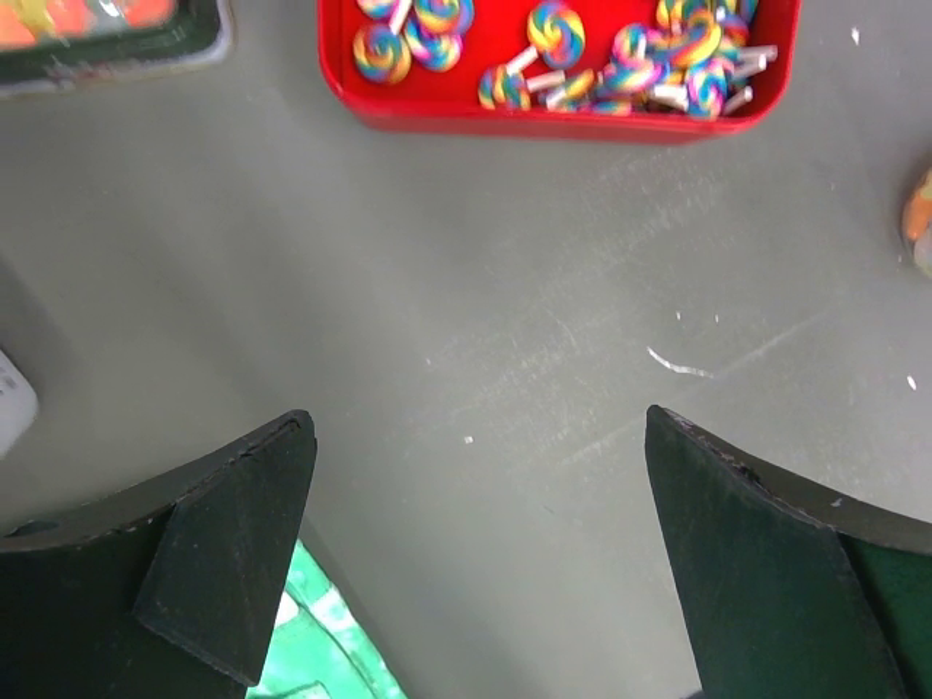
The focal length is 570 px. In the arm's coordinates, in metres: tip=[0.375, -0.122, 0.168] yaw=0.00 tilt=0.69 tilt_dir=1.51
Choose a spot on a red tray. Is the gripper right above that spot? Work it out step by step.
Red tray: at (444, 109)
Where the gripper would land: (467, 333)
Gap right in the picture ≈ -0.009 m
Gap up in the picture ≈ 0.098 m
Picture right, in the arm's axes = (cos(yaw), sin(yaw)) = (cos(0.00), sin(0.00)) = (1.000, 0.000)
Picture up, in the arm's axes = (-sin(yaw), cos(yaw)) = (0.000, 1.000)
Move = gap right * picture right + gap up * picture up = -0.009 * (1.000, 0.000) + 0.098 * (0.000, 1.000) = (-0.009, 0.098) m
Target = tip + move = (0.375, -0.122) + (-0.009, 0.098) = (0.366, -0.024) m
Length of the move = sqrt((-0.009)^2 + 0.098^2) = 0.098 m
Lined up (within 0.02 m)? 0.098 >= 0.02, so no
